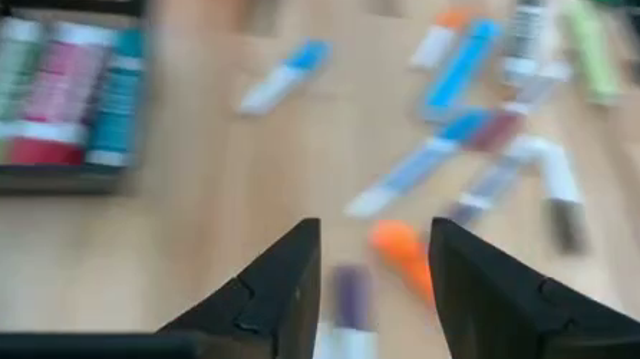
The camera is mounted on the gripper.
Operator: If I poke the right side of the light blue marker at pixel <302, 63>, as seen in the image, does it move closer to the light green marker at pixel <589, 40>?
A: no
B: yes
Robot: A
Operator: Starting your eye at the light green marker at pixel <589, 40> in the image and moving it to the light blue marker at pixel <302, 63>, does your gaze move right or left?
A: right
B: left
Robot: B
